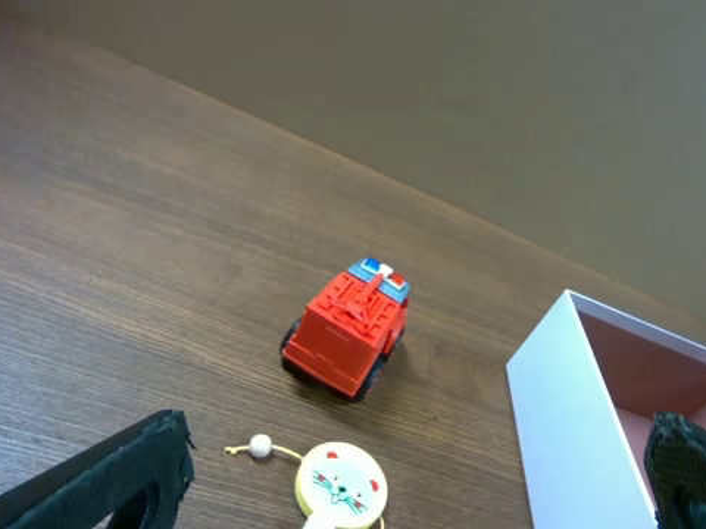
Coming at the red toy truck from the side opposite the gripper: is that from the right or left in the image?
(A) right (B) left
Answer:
B
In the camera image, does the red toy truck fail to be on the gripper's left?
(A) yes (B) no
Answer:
B
